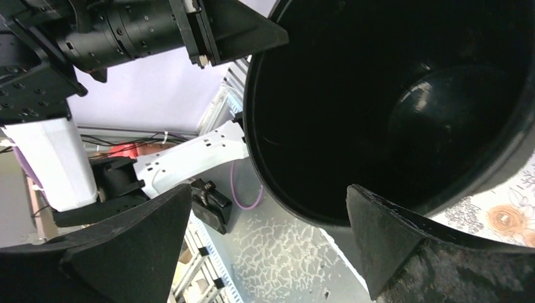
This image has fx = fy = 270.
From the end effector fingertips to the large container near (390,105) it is 0.296 meters.
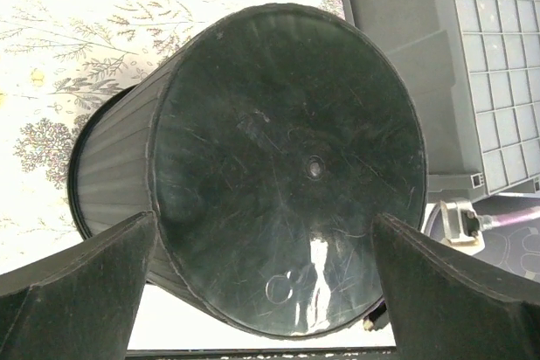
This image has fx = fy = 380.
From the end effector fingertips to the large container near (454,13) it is 0.432 meters.
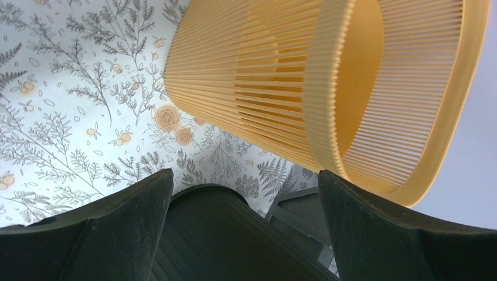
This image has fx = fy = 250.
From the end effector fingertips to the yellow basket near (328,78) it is 0.070 meters.
